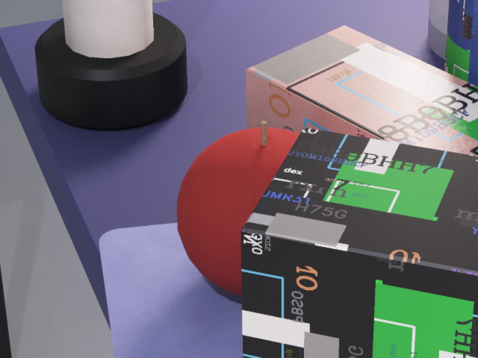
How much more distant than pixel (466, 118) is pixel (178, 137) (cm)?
12.2 centimetres.
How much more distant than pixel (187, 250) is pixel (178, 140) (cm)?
12.7 centimetres.
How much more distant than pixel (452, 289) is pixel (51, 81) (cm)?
35.5 centimetres.
